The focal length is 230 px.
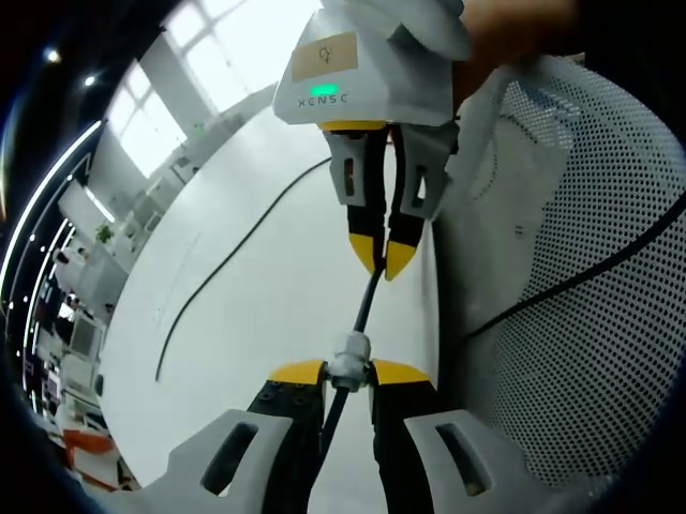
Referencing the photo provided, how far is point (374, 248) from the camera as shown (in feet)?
0.561

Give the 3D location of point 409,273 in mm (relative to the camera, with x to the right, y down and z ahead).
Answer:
(75, 17, 256)

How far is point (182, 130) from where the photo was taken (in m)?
2.040

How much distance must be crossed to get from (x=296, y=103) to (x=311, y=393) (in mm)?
107

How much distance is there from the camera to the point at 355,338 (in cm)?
11.5

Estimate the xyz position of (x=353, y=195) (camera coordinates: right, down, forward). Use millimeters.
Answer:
(5, -44, 153)

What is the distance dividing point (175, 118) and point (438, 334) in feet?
11.196

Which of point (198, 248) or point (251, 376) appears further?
point (198, 248)

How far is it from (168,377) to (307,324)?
12.63 inches

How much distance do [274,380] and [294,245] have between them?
28.2 centimetres

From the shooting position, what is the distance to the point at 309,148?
566mm

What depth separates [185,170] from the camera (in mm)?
2368

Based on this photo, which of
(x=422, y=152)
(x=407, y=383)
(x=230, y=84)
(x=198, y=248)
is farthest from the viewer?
(x=230, y=84)

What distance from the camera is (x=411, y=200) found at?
5.24 inches

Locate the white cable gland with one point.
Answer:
[349,362]

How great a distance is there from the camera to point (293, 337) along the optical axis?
0.259 metres

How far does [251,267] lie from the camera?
36.1 cm

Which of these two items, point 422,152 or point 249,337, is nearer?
point 422,152
